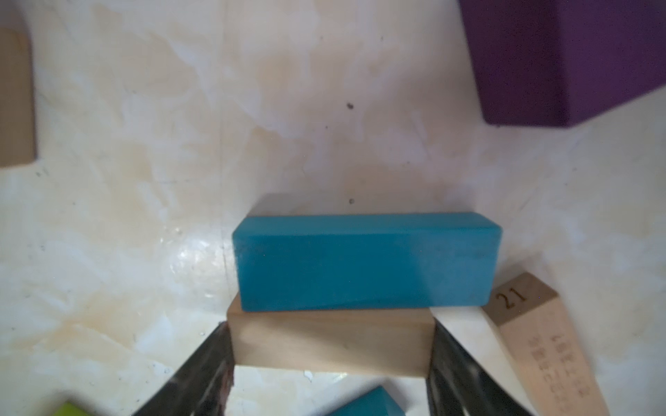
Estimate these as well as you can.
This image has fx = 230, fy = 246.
does the camera sit more than 0.1 metres from the spot at (315, 80)
Return JSON. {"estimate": false}
In this picture, how far from the camera is the spot at (137, 193)? Use metres. Return JSON. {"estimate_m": 0.088}
Guess how far the spot at (341, 128) is from the lens. Use metres. Return JSON. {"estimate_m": 0.082}
